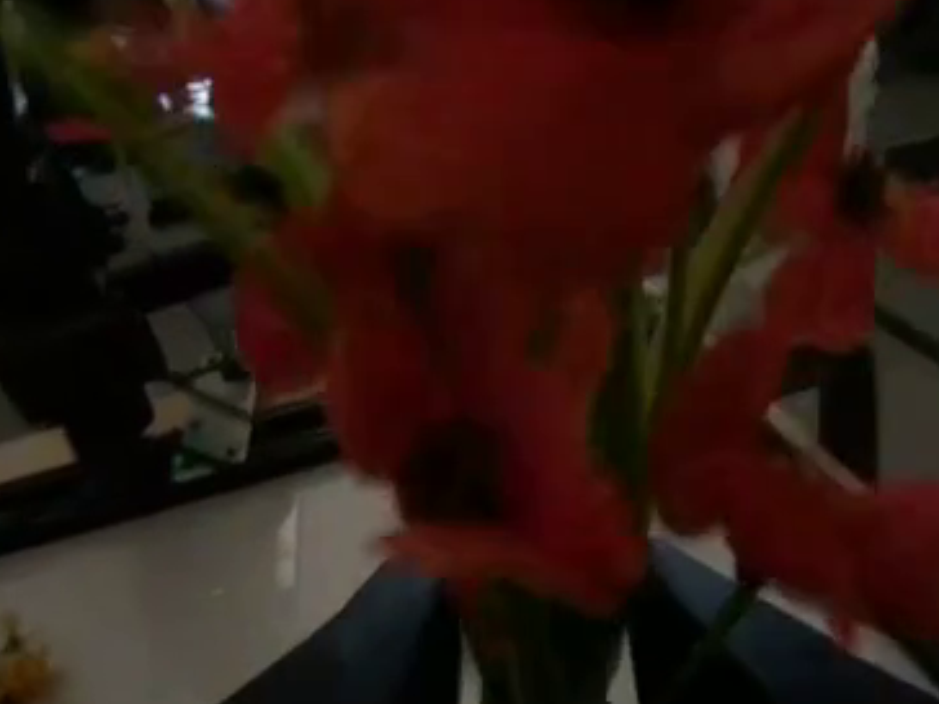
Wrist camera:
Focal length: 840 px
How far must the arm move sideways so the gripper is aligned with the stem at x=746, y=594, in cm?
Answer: Right 1.7 centimetres
